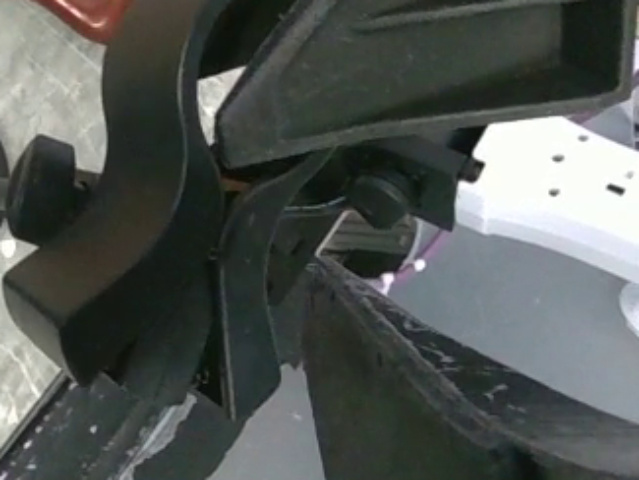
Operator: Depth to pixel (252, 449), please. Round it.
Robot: 57 centimeters
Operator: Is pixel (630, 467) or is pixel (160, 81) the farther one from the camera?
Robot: pixel (160, 81)
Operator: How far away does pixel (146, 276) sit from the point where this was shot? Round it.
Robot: 16 centimeters
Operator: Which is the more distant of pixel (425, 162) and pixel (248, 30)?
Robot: pixel (425, 162)
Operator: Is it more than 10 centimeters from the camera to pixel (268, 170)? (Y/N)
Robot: Y
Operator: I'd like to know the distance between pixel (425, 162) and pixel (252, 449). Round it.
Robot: 23 centimeters
